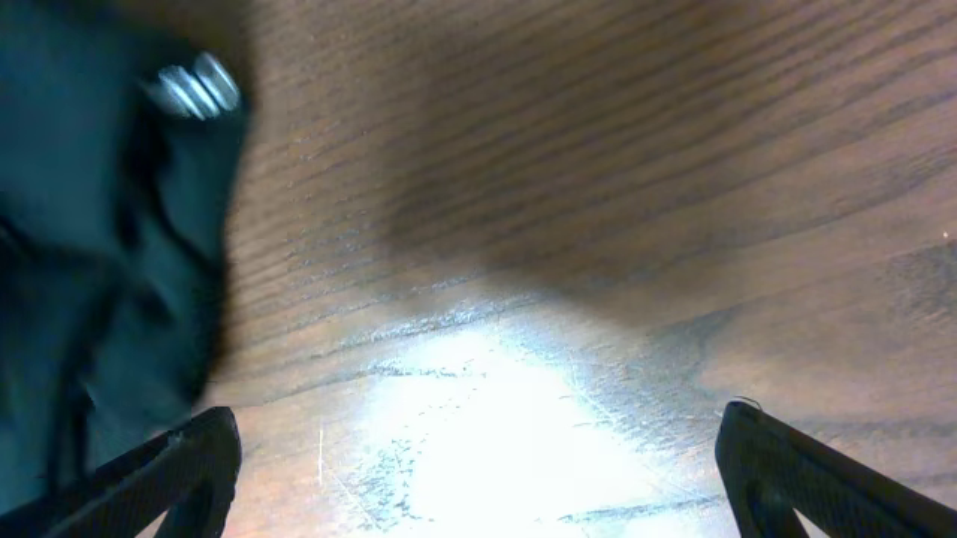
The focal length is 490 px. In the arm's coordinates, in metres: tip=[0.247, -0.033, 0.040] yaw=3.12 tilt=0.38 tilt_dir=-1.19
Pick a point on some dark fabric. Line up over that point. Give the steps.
Dark fabric: pixel (117, 172)
Going straight down, the gripper lands at: (500, 370)
Gap right in the picture ≈ -0.117 m
Gap up in the picture ≈ 0.058 m
Picture right, in the arm's axes = (cos(yaw), sin(yaw)) = (cos(3.12), sin(3.12)) = (-1.000, 0.022)
Picture up, in the arm's axes = (-sin(yaw), cos(yaw)) = (-0.022, -1.000)
Move = gap right · picture right + gap up · picture up = -0.117 · (-1.000, 0.022) + 0.058 · (-0.022, -1.000) = (0.116, -0.061) m
Goal = tip + move = (0.247, -0.033) + (0.116, -0.061) = (0.363, -0.094) m
Length of the move = √(0.116² + (-0.061)²) = 0.131 m
Lined up before the move (within 0.02 m)? 0.131 ≥ 0.02, so no
